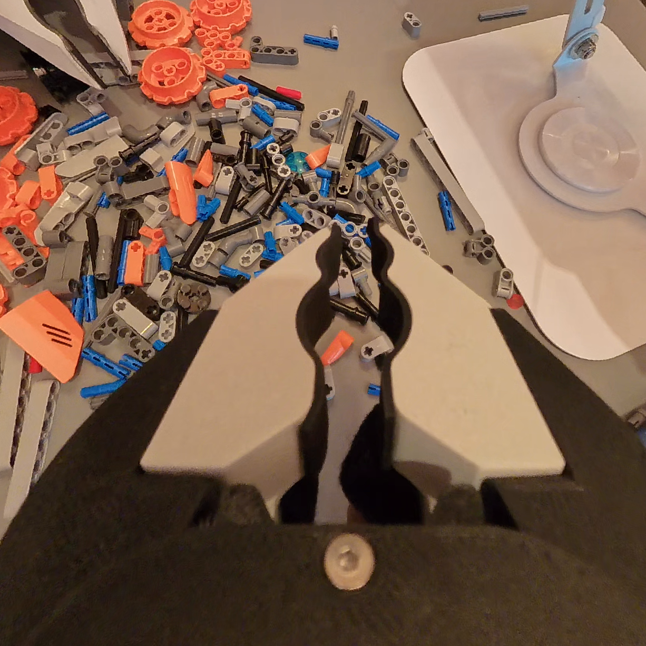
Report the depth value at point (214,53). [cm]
25.7
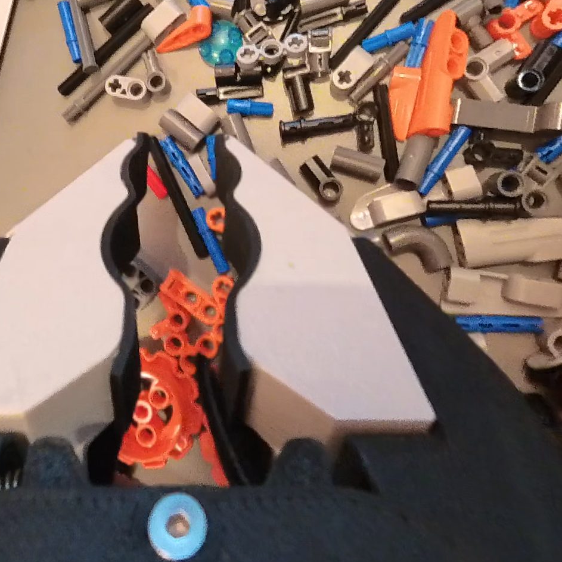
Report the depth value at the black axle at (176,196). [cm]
16.2
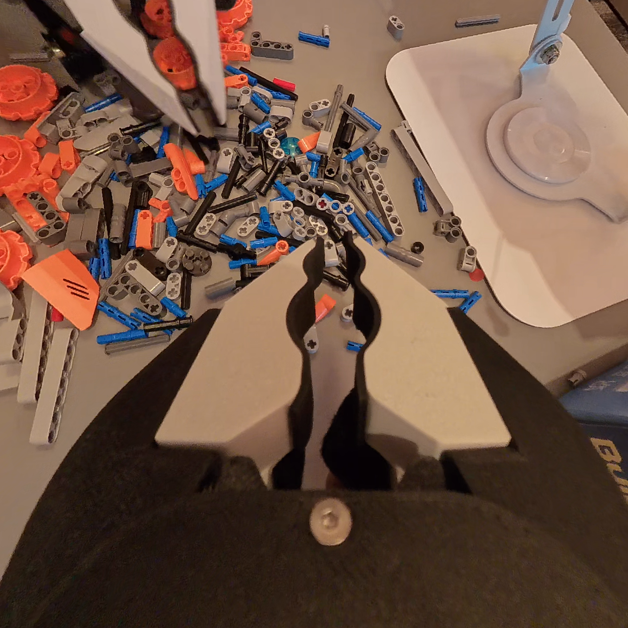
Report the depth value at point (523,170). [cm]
22.2
